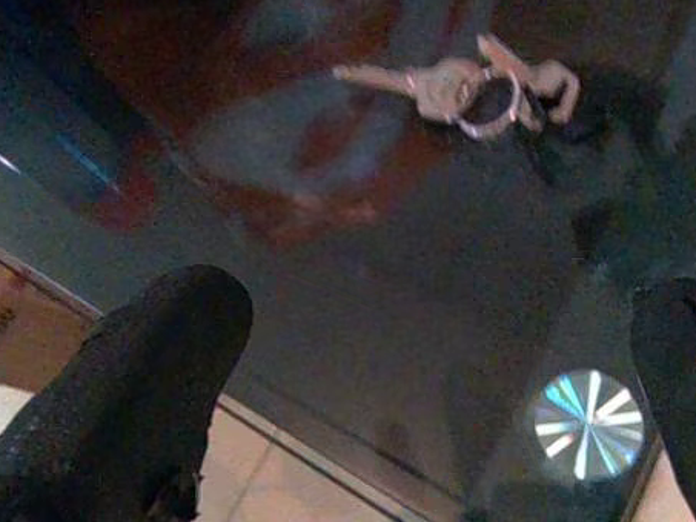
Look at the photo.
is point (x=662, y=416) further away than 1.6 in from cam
Yes
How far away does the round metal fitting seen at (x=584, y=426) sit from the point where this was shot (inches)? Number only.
6.8
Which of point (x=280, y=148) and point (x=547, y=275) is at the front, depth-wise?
point (x=547, y=275)
